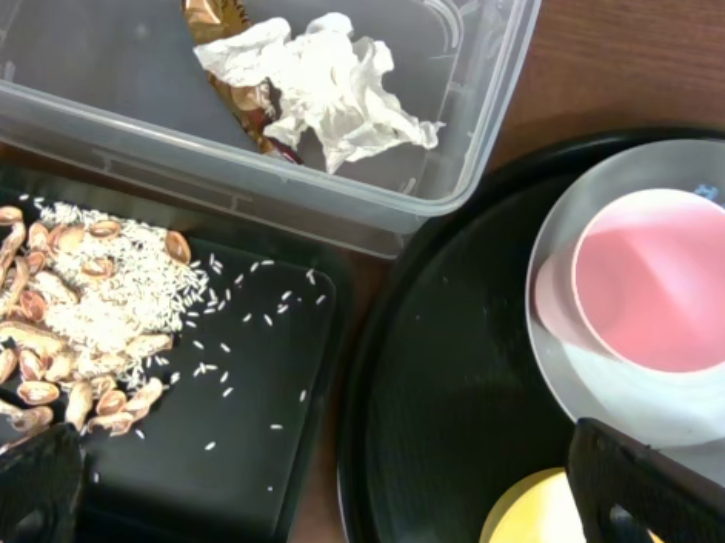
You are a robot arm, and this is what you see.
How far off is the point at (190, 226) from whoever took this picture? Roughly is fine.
Around 12in
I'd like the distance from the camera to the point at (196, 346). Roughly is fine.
Around 11in
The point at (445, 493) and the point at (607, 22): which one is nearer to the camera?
The point at (445, 493)
